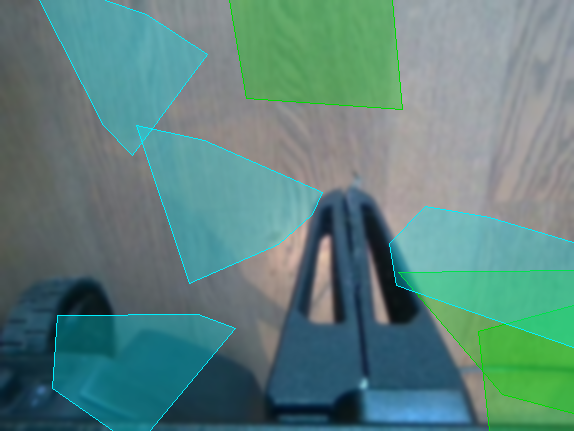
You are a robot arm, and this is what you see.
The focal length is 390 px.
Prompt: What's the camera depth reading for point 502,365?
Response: Close to 54.0 cm.

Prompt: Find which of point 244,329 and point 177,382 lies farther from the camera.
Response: Point 244,329, I'd say.

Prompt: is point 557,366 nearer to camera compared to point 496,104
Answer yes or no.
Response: no

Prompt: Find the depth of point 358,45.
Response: Looks like 39.3 cm.

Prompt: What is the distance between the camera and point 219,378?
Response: Estimated at 49.7 cm.

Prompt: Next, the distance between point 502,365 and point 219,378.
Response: 40.4 cm or so.

